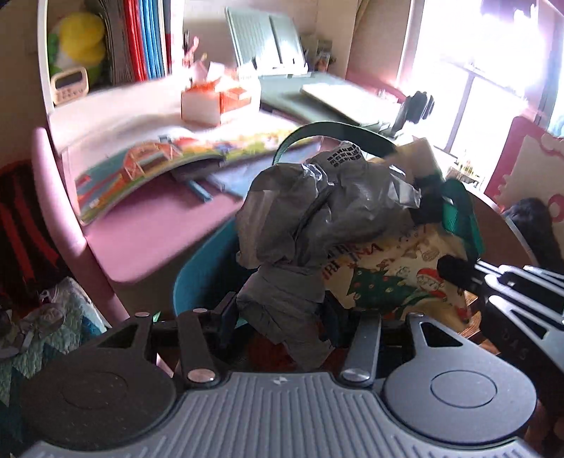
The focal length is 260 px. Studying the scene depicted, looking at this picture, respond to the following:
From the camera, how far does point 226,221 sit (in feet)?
0.897

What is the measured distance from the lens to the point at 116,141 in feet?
1.088

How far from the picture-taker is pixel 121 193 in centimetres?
23.4

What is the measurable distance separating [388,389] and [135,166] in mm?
308

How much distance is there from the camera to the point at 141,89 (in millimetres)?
416

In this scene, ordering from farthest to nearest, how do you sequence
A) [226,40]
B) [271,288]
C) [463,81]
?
[463,81]
[226,40]
[271,288]

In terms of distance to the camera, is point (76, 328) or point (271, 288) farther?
point (76, 328)

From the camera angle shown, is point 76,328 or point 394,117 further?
point 394,117

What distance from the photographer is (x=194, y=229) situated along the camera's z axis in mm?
256

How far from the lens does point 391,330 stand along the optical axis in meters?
0.086

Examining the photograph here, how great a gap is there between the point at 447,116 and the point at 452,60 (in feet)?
1.971

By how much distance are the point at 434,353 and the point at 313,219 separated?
7.1 centimetres

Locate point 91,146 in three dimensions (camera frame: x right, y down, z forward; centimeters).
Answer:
(-30.8, -14.7, 33.5)

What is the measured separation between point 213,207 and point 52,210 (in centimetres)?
17.7

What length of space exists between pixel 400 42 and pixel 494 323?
3.970ft

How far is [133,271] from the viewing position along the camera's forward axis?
0.210 meters

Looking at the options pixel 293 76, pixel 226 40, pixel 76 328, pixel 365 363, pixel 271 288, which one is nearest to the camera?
pixel 365 363

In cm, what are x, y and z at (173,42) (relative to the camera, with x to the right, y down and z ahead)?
(-21.6, -39.4, 39.9)

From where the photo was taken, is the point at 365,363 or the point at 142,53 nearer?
the point at 365,363

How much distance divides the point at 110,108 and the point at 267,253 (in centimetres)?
48.9

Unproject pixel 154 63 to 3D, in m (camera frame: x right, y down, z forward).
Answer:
(-0.249, -0.343, 0.401)

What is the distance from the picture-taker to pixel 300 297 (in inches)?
4.68

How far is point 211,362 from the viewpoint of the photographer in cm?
6.3
